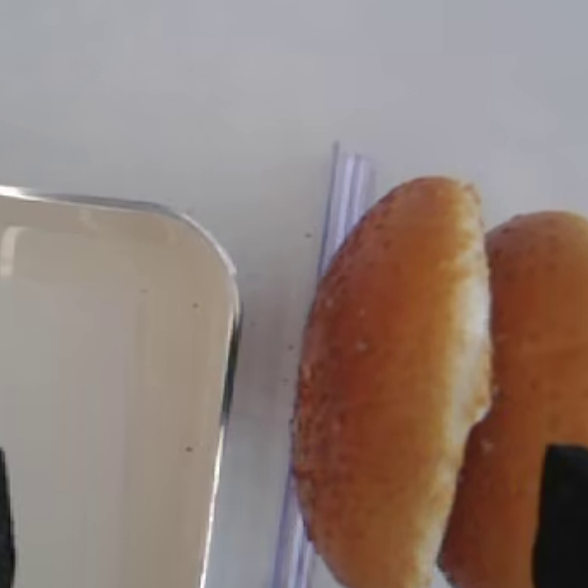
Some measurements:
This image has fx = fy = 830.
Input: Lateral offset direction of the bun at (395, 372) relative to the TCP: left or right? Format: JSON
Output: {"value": "right"}
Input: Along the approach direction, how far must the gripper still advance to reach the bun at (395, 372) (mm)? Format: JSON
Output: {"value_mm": 31}
